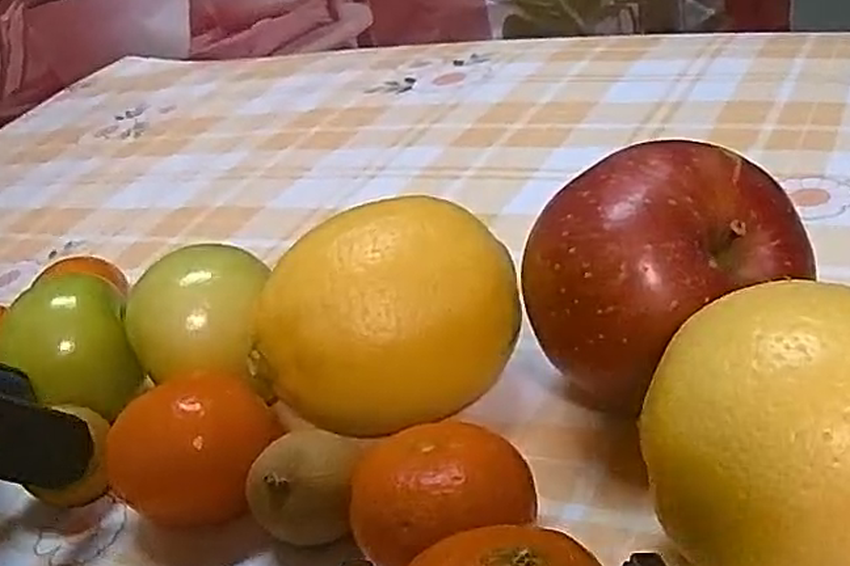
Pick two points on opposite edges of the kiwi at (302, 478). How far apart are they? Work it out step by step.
Actual span: about 2.5 cm
Edge pixels: (289, 544), (313, 429)
Apparent span = sqrt((313 - 289)^2 + (544 - 429)^2) = 117 px
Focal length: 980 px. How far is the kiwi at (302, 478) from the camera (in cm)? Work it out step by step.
Distance = focal length * actual span / apparent span = 980 * 2.5 / 117 = 20.9 cm
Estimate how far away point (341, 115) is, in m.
0.46
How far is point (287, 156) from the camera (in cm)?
42.5
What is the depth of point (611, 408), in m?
0.23
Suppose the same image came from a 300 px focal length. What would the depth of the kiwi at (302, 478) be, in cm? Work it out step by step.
Distance = focal length * actual span / apparent span = 300 * 2.5 / 117 = 6.4 cm
